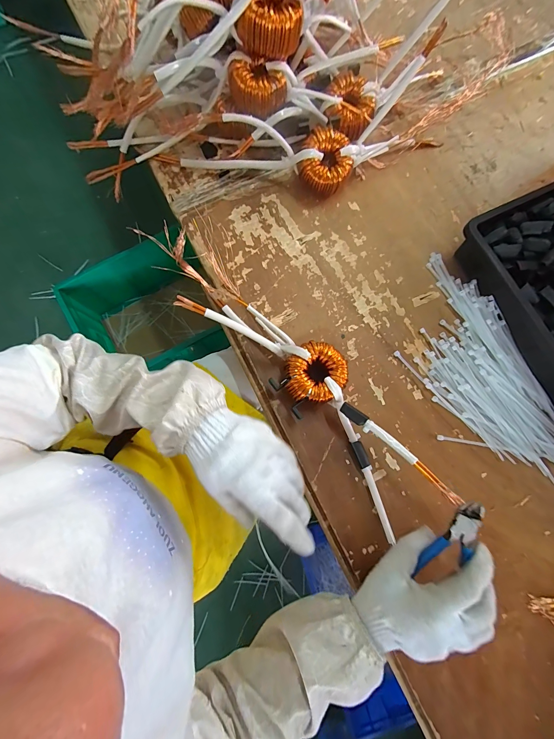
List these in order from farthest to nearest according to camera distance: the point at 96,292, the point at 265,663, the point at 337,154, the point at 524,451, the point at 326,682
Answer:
the point at 96,292
the point at 337,154
the point at 524,451
the point at 265,663
the point at 326,682

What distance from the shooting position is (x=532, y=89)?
493 millimetres

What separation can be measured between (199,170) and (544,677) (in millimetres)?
796

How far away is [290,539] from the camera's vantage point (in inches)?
10.93

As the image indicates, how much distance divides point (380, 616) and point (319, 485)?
0.452ft

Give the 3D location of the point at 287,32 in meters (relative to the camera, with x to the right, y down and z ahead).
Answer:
(0.013, -0.409, 0.355)

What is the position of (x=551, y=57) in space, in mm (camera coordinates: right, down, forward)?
(476, -541, 507)

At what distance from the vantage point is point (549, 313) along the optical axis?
363 mm

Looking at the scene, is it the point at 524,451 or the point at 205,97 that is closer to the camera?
the point at 524,451

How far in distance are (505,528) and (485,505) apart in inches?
1.28

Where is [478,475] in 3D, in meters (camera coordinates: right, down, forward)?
(0.261, 0.137, 0.378)

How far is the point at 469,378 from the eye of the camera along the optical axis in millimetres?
392

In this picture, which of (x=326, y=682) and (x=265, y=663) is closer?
(x=326, y=682)

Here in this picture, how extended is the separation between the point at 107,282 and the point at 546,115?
1.221 m

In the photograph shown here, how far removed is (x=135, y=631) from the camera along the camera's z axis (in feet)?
0.702

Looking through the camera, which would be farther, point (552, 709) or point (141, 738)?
point (552, 709)

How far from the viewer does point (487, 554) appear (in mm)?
279

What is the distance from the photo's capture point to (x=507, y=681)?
13.07 inches

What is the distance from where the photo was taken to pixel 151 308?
118.9 centimetres

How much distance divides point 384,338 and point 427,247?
15.9cm

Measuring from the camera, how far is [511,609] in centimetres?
35.0

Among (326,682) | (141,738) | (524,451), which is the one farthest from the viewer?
(524,451)

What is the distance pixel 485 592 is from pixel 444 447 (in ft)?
0.516
